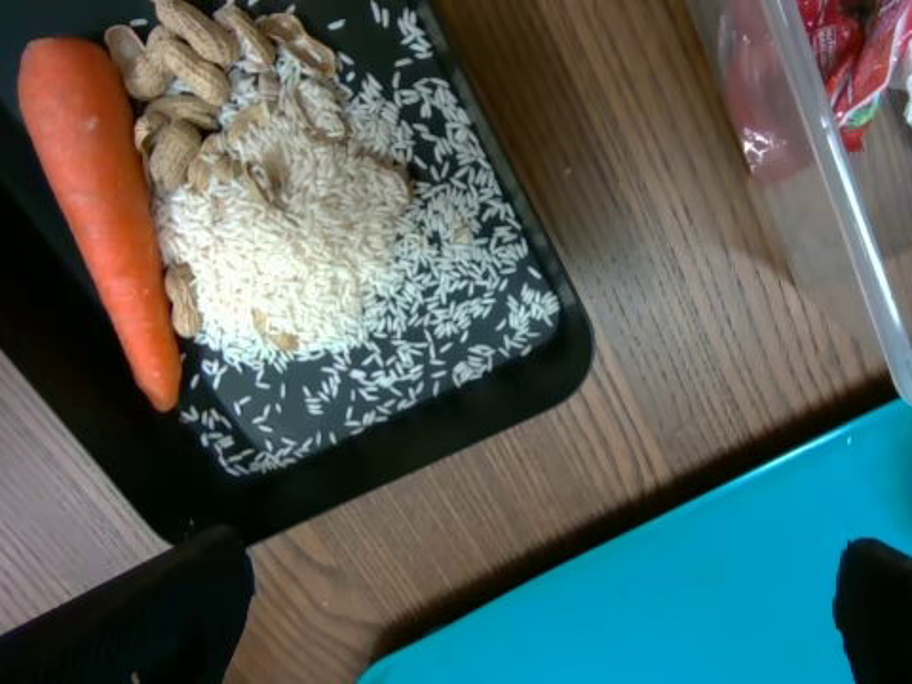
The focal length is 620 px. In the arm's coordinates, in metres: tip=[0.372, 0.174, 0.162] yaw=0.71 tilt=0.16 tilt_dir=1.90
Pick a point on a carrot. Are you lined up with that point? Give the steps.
Carrot: at (76, 113)
Where the gripper would land: (520, 304)
Error right in the image ~ -0.144 m
Error up in the image ~ 0.071 m
Image right, in the arm's axes = (cos(yaw), sin(yaw)) = (cos(0.71), sin(0.71)) = (0.758, 0.652)
Image up, in the arm's axes = (-sin(yaw), cos(yaw)) = (-0.652, 0.758)
Move = error right * image right + error up * image up = -0.144 * (0.758, 0.652) + 0.071 * (-0.652, 0.758) = (-0.155, -0.040) m
New position = tip + move = (0.372, 0.174) + (-0.155, -0.040) = (0.217, 0.134) m
Distance to move = sqrt((-0.155)**2 + (-0.040)**2) = 0.160 m
Lined up (within 0.02 m)? 0.160 >= 0.02, so no
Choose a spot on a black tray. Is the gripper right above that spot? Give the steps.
Black tray: at (8, 265)
Where the gripper would land: (520, 304)
Error right in the image ~ -0.188 m
Error up in the image ~ 0.019 m
Image right, in the arm's axes = (cos(yaw), sin(yaw)) = (cos(0.71), sin(0.71)) = (0.758, 0.652)
Image up, in the arm's axes = (-sin(yaw), cos(yaw)) = (-0.652, 0.758)
Move = error right * image right + error up * image up = -0.188 * (0.758, 0.652) + 0.019 * (-0.652, 0.758) = (-0.155, -0.108) m
New position = tip + move = (0.372, 0.174) + (-0.155, -0.108) = (0.217, 0.066) m
Distance to move = sqrt((-0.155)**2 + (-0.108)**2) = 0.189 m
Lined up (within 0.02 m)? 0.189 >= 0.02, so no
